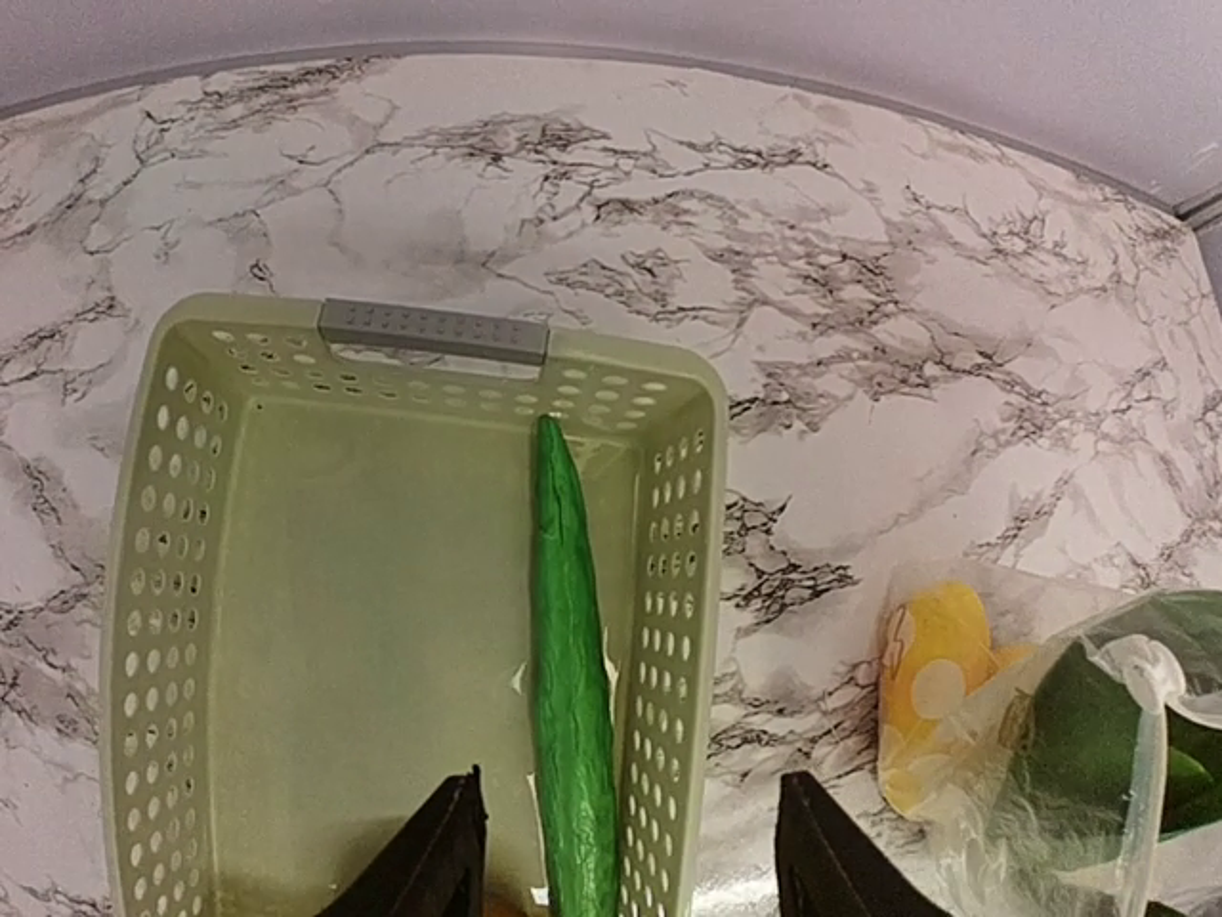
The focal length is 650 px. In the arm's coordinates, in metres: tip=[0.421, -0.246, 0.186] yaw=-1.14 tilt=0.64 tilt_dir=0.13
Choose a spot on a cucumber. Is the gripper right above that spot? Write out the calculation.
Cucumber: at (569, 696)
Where the gripper would land: (544, 673)
Gap right in the image ≈ 0.010 m
Gap up in the image ≈ -0.009 m
Image right, in the arm's axes = (cos(yaw), sin(yaw)) = (cos(-1.14), sin(-1.14)) = (0.418, -0.909)
Image up, in the arm's axes = (-sin(yaw), cos(yaw)) = (0.909, 0.418)
Move = gap right × image right + gap up × image up = 0.010 × (0.418, -0.909) + (-0.009) × (0.909, 0.418) = (-0.004, -0.013) m
Target = tip + move = (0.421, -0.246) + (-0.004, -0.013) = (0.417, -0.259) m
Distance to move = √((-0.004)² + (-0.013)²) = 0.014 m
Lined up (within 0.02 m)? 0.014 < 0.02, so yes
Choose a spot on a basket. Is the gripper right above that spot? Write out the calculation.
Basket: at (319, 583)
Where the gripper would land: (544, 673)
Gap right in the image ≈ -0.098 m
Gap up in the image ≈ 0.035 m
Image right, in the arm's axes = (cos(yaw), sin(yaw)) = (cos(-1.14), sin(-1.14)) = (0.418, -0.909)
Image up, in the arm's axes = (-sin(yaw), cos(yaw)) = (0.909, 0.418)
Move = gap right × image right + gap up × image up = -0.098 × (0.418, -0.909) + 0.035 × (0.909, 0.418) = (-0.009, 0.104) m
Target = tip + move = (0.421, -0.246) + (-0.009, 0.104) = (0.412, -0.142) m
Distance to move = √((-0.009)² + 0.104²) = 0.104 m
Lined up (within 0.02 m)? 0.104 ≥ 0.02, so no
